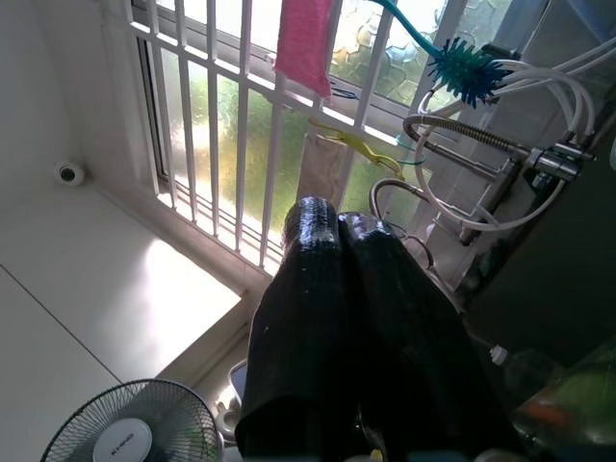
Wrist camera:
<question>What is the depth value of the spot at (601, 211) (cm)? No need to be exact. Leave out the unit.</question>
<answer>50</answer>
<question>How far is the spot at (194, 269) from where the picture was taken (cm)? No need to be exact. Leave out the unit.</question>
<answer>135</answer>
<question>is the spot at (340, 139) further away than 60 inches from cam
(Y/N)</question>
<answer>N</answer>
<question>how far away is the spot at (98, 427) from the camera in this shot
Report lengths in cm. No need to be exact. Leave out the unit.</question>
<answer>81</answer>
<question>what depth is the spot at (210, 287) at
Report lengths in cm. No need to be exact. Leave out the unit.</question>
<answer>131</answer>
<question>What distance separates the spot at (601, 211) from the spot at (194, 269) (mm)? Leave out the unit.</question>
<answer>1170</answer>
